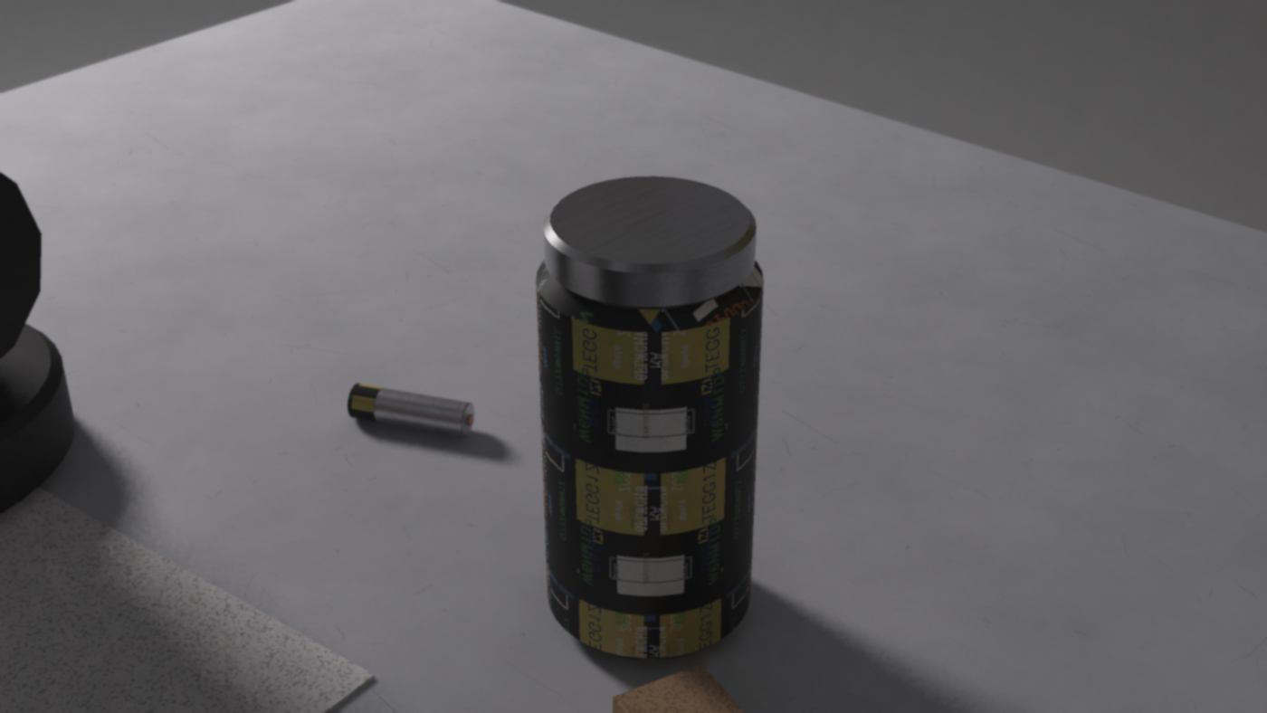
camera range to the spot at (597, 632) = 21.7 inches
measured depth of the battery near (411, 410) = 26.5 inches
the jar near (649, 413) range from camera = 19.8 inches
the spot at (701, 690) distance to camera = 20.4 inches
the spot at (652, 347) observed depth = 19.4 inches
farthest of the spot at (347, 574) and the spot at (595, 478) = The spot at (347, 574)
